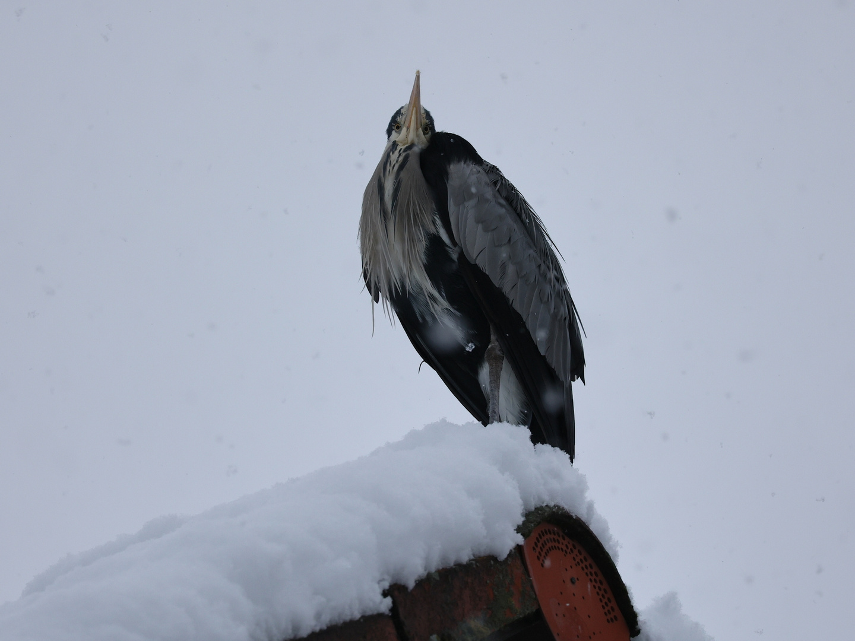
<question>Which of pixel (452, 469) or pixel (447, 165) is the shorter distance from the camera?</question>
<answer>pixel (452, 469)</answer>
<question>How much distance separates the camera from the grey heron in m? Digits only.</question>
<answer>1.182</answer>
<question>How far is pixel (303, 533) from me, looking through this camera in m? Digits only.</question>
<answer>0.616</answer>
